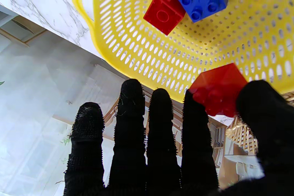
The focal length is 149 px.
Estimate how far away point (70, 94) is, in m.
0.500
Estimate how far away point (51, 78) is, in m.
0.482
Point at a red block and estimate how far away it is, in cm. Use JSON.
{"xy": [218, 90], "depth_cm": 8.7}
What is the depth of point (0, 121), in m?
0.393
